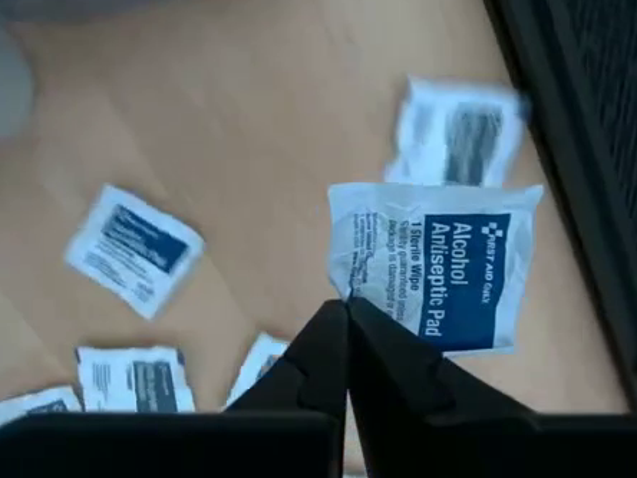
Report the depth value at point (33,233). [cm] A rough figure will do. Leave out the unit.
21
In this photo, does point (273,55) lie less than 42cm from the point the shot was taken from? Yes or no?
yes
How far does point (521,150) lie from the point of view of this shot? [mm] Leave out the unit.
217
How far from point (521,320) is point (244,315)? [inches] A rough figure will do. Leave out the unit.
6
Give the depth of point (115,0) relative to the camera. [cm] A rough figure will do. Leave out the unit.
18
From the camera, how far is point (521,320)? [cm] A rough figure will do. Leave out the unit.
24
